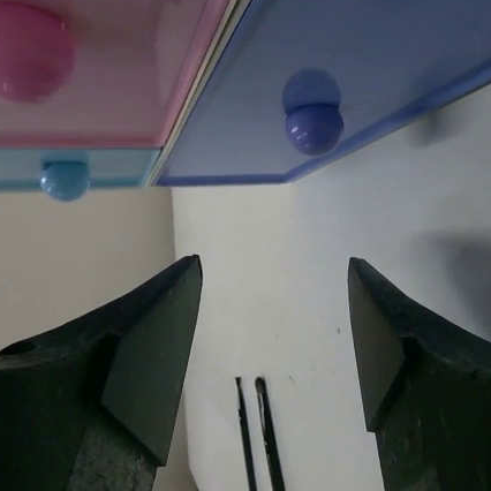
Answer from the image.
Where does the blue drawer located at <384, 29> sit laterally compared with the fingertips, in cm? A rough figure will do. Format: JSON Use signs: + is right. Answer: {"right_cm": 3}
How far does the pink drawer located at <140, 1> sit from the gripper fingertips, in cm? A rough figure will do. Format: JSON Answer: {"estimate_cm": 9}
